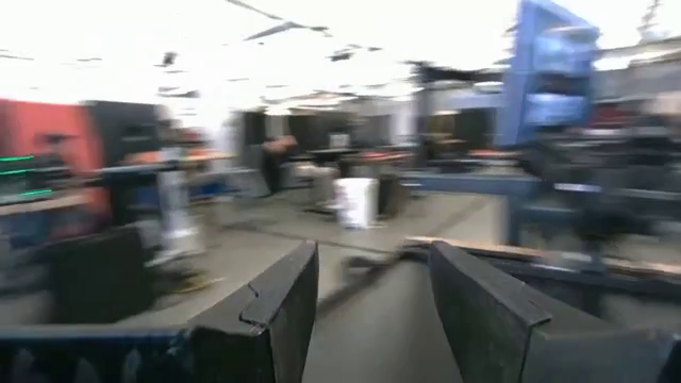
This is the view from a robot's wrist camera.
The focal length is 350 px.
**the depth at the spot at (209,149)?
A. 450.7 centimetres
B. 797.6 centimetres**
A. 450.7 centimetres

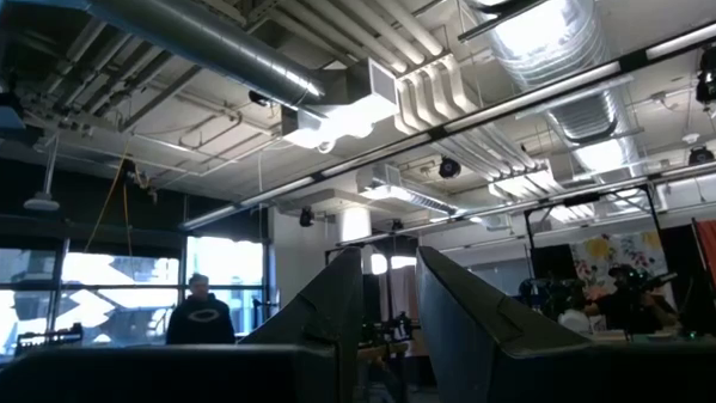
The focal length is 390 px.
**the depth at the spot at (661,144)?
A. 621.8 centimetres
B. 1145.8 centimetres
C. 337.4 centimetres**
C. 337.4 centimetres

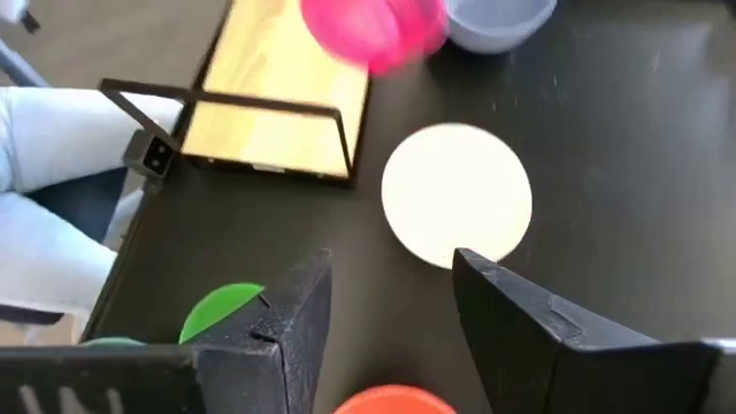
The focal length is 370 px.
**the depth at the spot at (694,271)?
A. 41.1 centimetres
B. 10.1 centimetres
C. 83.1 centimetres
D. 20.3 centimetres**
A. 41.1 centimetres

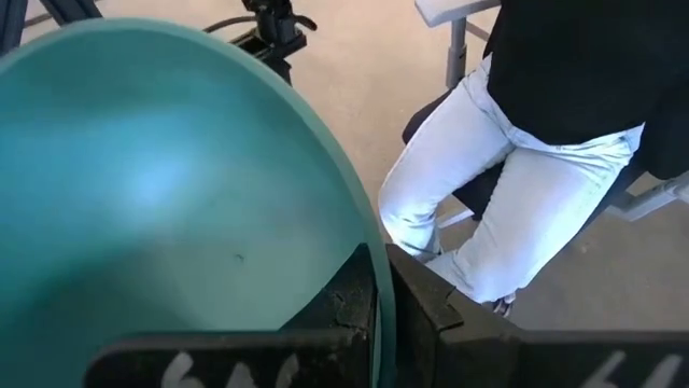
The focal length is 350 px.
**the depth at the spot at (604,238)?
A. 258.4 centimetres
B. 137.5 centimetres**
B. 137.5 centimetres

